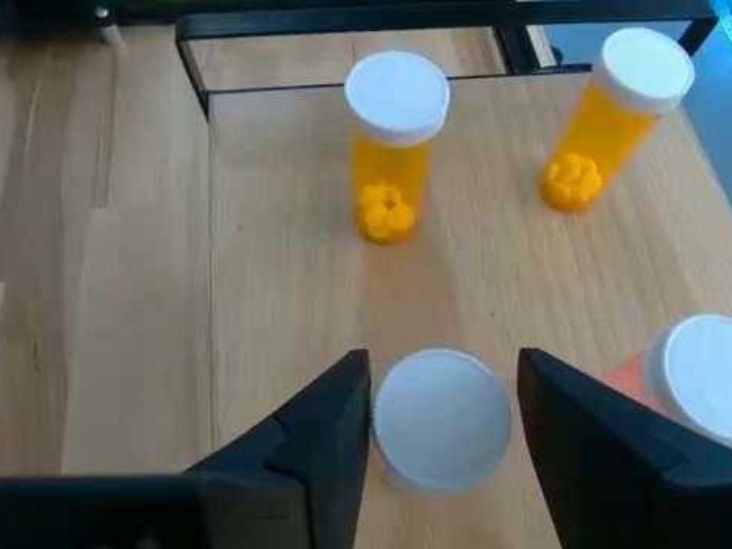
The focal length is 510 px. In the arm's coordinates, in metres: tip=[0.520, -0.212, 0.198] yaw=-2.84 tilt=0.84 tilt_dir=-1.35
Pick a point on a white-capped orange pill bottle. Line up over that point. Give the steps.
White-capped orange pill bottle: at (396, 80)
Where the gripper would land: (453, 368)
Offset right in the picture ≈ -0.014 m
Offset up in the picture ≈ 0.068 m
Picture right, in the arm's axes = (cos(yaw), sin(yaw)) = (cos(-2.84), sin(-2.84)) = (-0.955, -0.297)
Picture up, in the arm's axes = (-sin(yaw), cos(yaw)) = (0.297, -0.955)
Move = offset right · picture right + offset up · picture up = -0.014 · (-0.955, -0.297) + 0.068 · (0.297, -0.955) = (0.034, -0.061) m
New position = tip + move = (0.520, -0.212) + (0.034, -0.061) = (0.554, -0.273) m
Length of the move = √(0.034² + (-0.061)²) = 0.070 m
Already lined up (within 0.02 m)? 0.070 ≥ 0.02, so no
